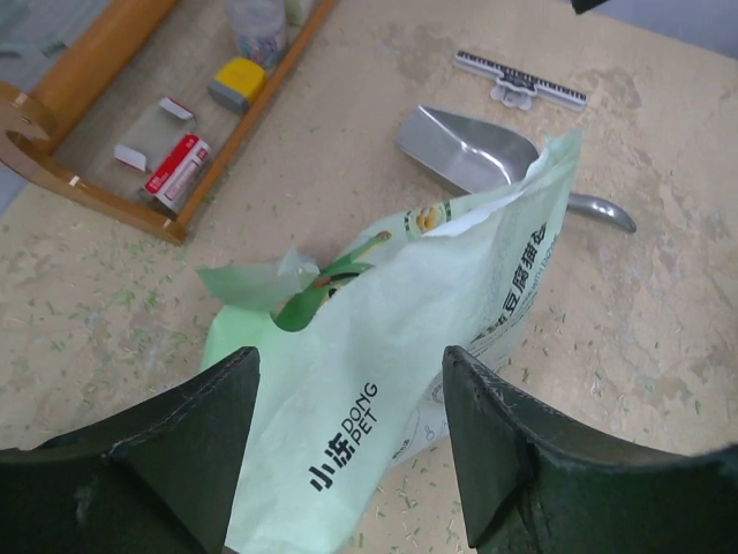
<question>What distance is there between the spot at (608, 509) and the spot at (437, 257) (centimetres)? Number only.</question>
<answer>14.1</answer>
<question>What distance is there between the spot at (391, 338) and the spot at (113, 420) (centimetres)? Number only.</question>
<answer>12.6</answer>
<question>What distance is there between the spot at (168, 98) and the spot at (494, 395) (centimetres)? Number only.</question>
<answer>46.8</answer>
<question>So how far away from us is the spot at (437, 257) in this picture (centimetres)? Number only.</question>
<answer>18.9</answer>
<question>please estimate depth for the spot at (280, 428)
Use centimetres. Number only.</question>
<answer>21.8</answer>
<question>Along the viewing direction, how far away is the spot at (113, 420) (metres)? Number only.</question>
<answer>0.086</answer>
